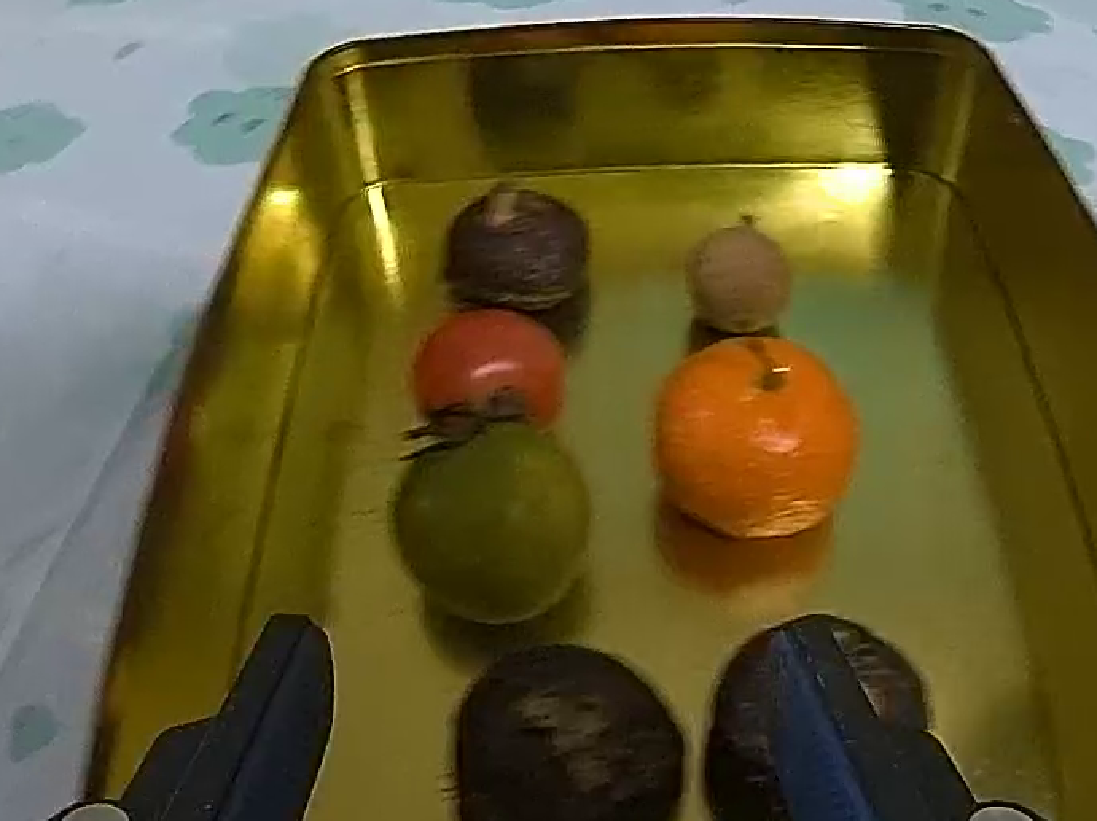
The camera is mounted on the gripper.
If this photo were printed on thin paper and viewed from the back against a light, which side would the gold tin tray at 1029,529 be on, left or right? left
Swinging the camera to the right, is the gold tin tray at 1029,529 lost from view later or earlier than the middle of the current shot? later
